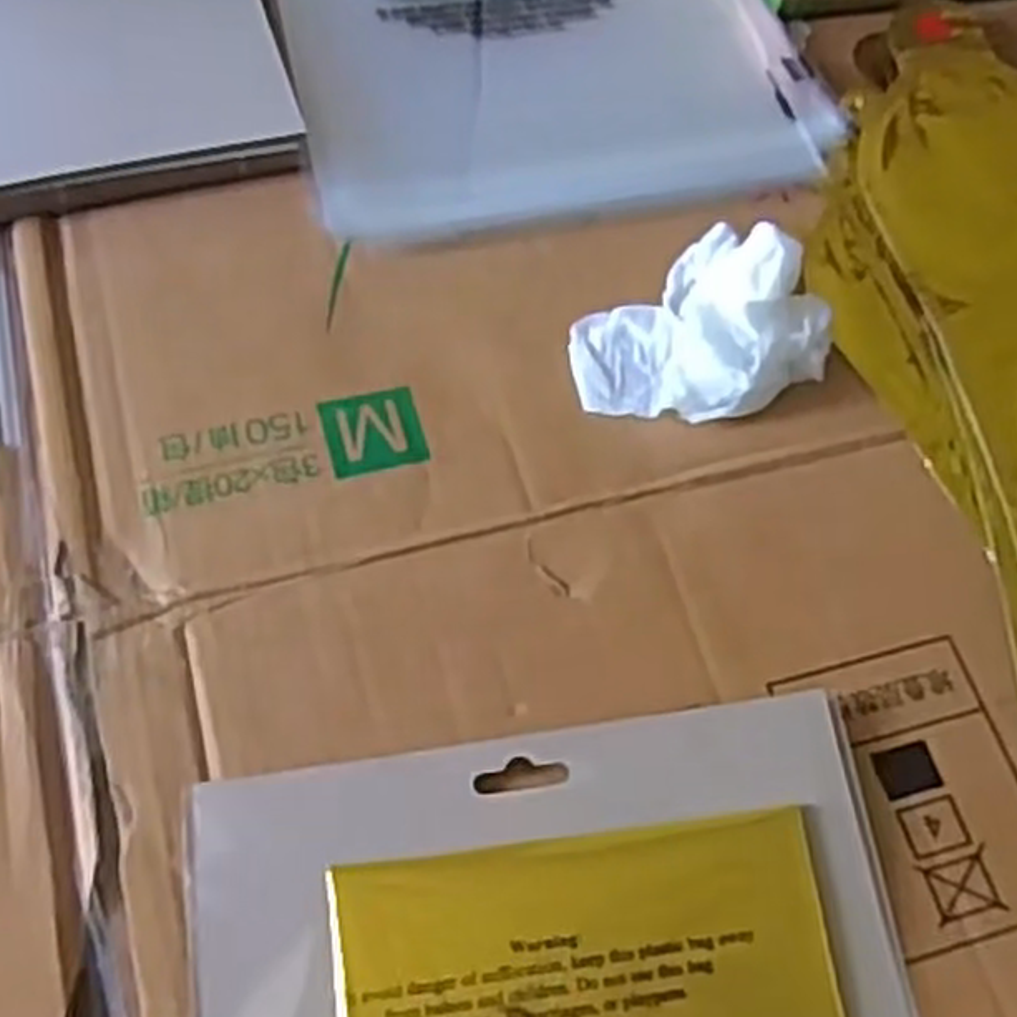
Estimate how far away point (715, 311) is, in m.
0.421
